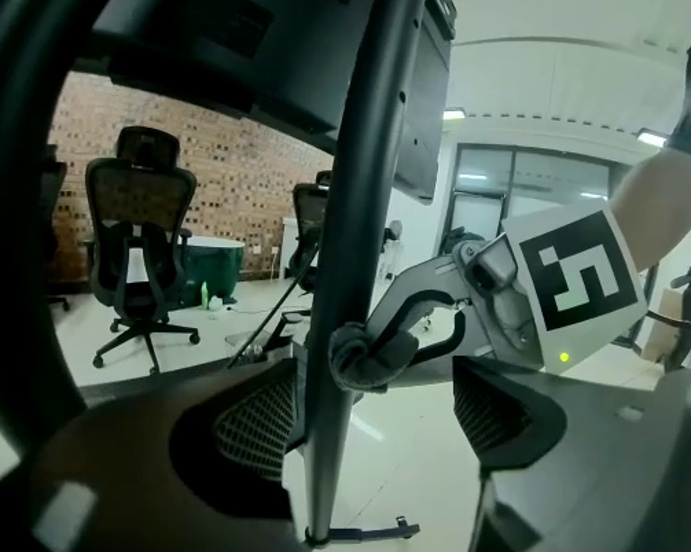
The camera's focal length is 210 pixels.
1. i need the depth for the grey cloth @ (350, 361)
[inches] Roughly is fine. Digits only.
5
2. From where the camera stands, is the brick wall @ (223, 172) or point (239, 239) closer?
brick wall @ (223, 172)
3. distance from the brick wall @ (223, 172) to point (422, 247) in inches? Roughly is fine. Digits only.
120
4. How far does point (337, 114) lie from the point of view of this shot in inches? Roughly is fine. Digits only.
8
5. Looking at this photo, is point (355, 284) or point (469, 397) farther from where the picture was taken?
point (355, 284)
6. What's the spatial distance between point (355, 284) and the grey cloth @ (350, 361) in inches? Roughly is fine. Digits only.
2
